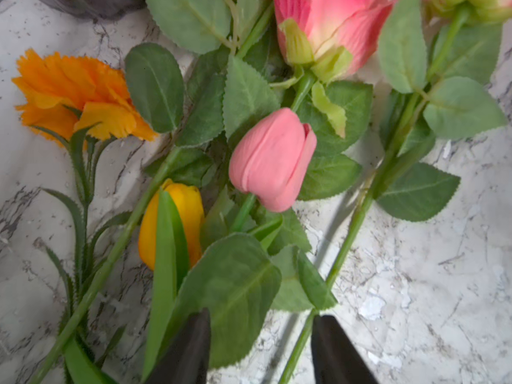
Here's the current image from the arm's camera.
Which side of the gripper, from the camera's view, would an incorrect description put the marigold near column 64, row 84 on, left or right?
Answer: Right
Which side of centre would the marigold appear on in a copy of this photo wrongly mirrored left-to-right once, right or left?
Answer: Right
